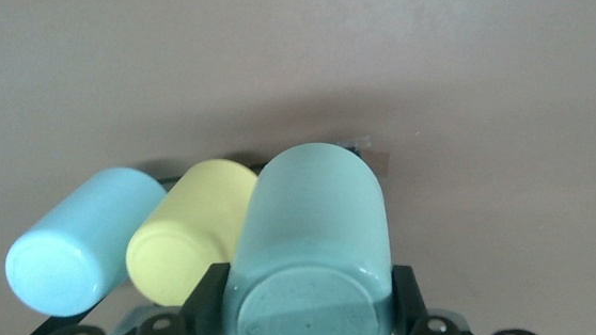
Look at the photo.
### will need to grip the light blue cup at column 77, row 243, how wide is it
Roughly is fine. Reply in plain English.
That'd be about 64 millimetres.

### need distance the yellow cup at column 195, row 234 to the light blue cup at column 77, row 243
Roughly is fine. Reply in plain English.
I'd say 76 millimetres.

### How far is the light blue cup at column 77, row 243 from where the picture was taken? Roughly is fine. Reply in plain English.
Looks like 242 millimetres.

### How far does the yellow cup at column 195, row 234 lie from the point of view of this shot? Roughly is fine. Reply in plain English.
It's roughly 231 millimetres from the lens.

